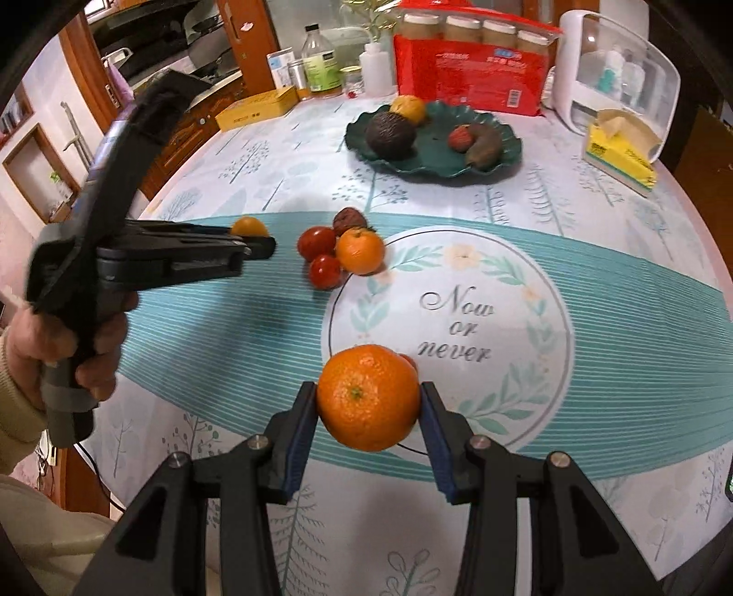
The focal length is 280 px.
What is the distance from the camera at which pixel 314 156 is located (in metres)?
0.345

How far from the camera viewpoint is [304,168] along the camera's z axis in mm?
331

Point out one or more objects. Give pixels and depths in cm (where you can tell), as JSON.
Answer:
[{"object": "green plate", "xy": [440, 158], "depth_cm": 29.8}, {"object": "tablecloth", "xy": [642, 312]}]

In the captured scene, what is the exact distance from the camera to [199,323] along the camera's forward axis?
235 millimetres

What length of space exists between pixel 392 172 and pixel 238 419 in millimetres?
302

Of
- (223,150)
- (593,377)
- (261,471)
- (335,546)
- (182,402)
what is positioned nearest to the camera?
(261,471)

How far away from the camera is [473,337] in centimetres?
19.5

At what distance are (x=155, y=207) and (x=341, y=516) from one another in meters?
0.544

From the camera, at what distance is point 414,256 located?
0.774 feet

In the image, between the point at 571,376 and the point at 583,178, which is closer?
the point at 571,376

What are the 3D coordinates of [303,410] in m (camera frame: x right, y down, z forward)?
(-0.022, 0.033, 0.092)

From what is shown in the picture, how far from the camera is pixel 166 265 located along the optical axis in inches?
3.72

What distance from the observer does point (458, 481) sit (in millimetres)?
61

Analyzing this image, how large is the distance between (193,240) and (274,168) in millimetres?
301

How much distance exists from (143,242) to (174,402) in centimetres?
17.7

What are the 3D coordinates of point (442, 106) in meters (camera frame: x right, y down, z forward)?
(0.123, -0.340, 0.352)

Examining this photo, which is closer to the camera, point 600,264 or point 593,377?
point 593,377

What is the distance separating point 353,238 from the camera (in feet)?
0.694
